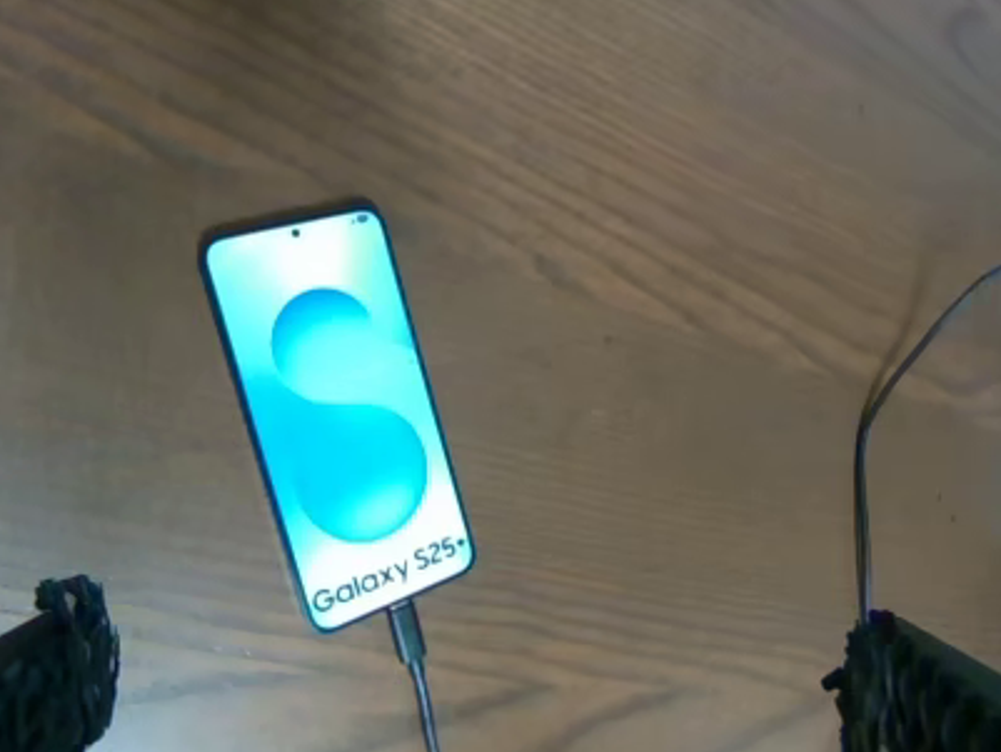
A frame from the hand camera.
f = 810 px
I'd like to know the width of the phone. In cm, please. 7.3 cm, roughly.
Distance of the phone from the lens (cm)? Around 31.1 cm.
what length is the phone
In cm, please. I'd say 15.9 cm.
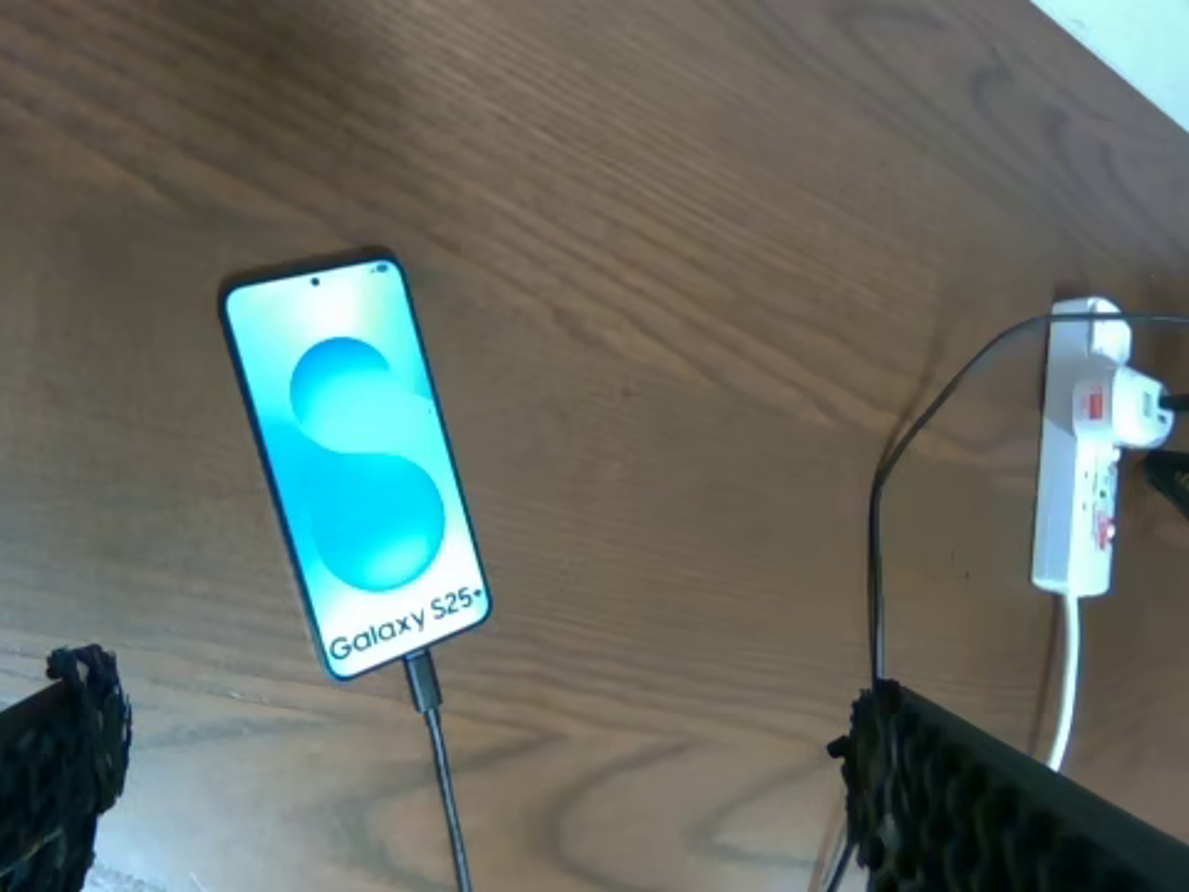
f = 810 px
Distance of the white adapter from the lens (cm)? Around 50.8 cm.
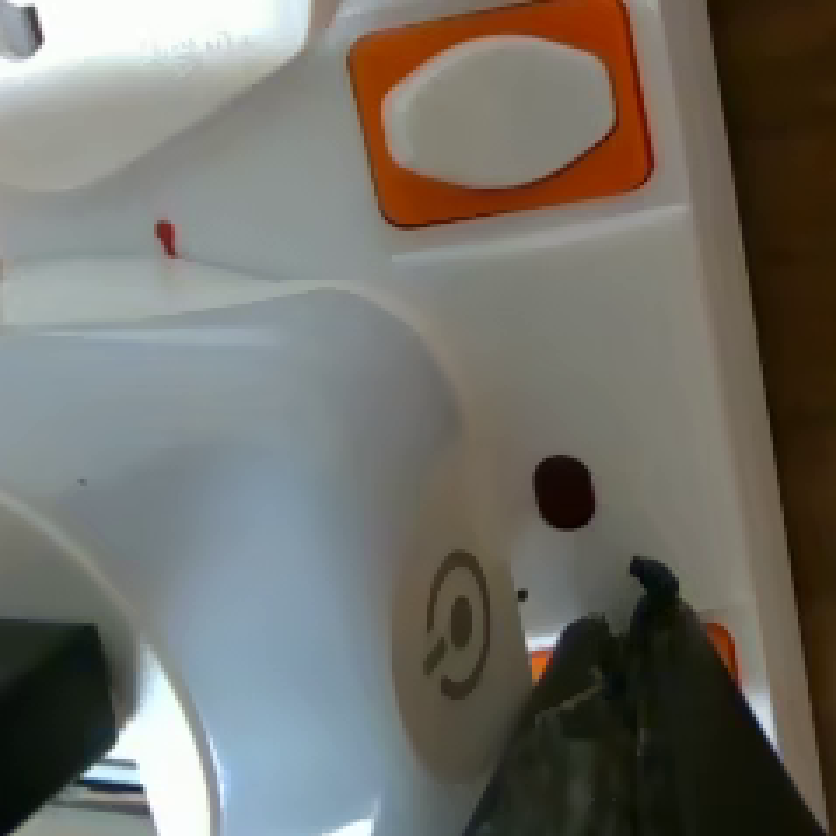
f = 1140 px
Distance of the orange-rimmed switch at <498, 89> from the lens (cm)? Around 8.7 cm.
